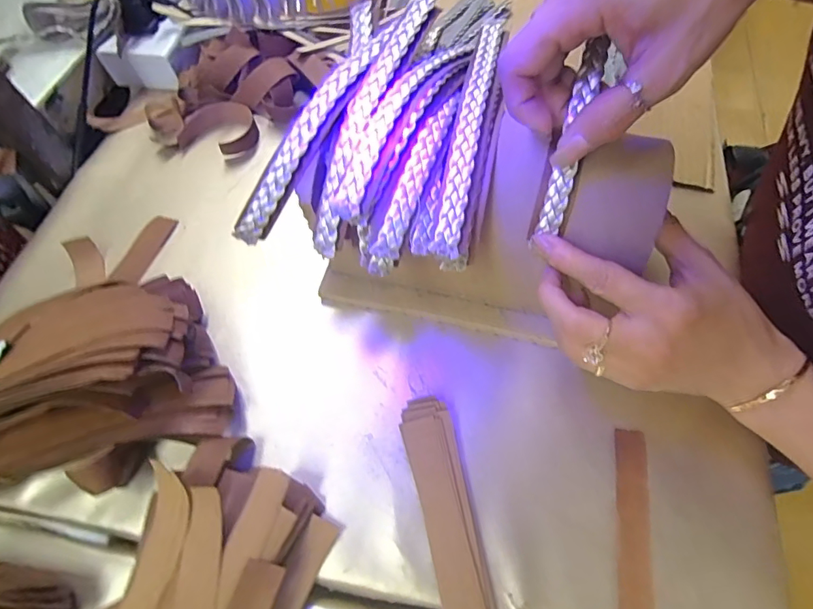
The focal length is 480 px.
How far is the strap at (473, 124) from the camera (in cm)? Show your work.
Endpoints: (491, 19), (442, 262)
Actual span ≈ 14.2 cm
Span in the image = √((491 − 442)² + (262 − 19)²) = 248 px
Distance = focal length × actual span / span in the image = 480 × 14.2 / 248 = 27.5 cm
